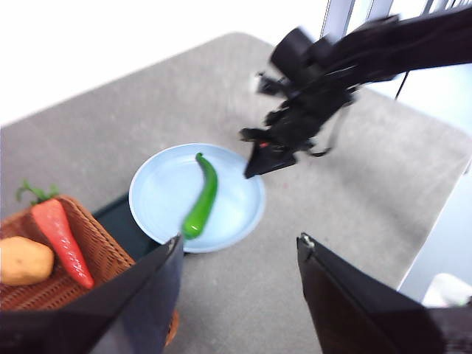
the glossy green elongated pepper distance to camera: 54cm
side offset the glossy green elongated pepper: 7cm left
